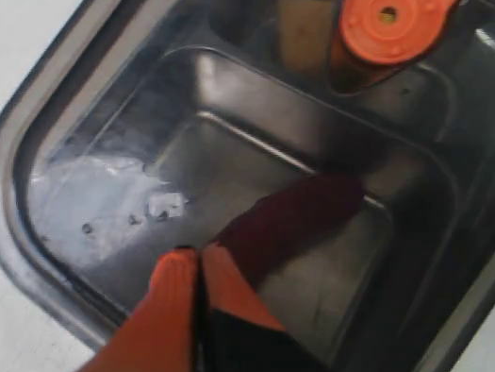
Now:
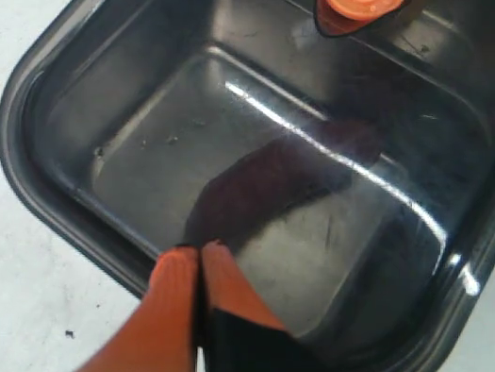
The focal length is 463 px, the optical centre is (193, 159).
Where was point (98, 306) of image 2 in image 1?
hidden
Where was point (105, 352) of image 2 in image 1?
on the gripper
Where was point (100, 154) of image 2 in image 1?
moved
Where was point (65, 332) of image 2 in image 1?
hidden
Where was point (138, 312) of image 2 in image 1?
on the gripper
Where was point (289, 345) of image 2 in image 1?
on the gripper
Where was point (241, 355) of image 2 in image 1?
on the gripper
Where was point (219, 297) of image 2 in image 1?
on the gripper
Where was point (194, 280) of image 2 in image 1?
on the gripper
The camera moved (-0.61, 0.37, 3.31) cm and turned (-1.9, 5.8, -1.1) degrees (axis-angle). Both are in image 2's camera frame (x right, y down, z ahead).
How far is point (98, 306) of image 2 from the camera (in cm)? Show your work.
In image 1: hidden, so can't triangulate
Depth by eye ≈ 18.7 cm
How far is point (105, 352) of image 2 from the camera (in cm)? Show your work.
In image 1: it moves with the camera, so can't triangulate
Depth by eye ≈ 7.2 cm
